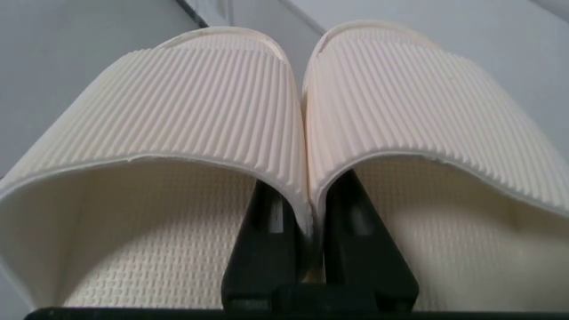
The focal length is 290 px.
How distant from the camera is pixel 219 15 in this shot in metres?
0.871

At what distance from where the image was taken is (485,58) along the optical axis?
15.11 inches

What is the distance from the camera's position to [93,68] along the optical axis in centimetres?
123.3

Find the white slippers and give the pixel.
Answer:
[213, 116]

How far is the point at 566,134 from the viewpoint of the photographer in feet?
1.175

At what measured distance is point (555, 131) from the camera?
0.366m
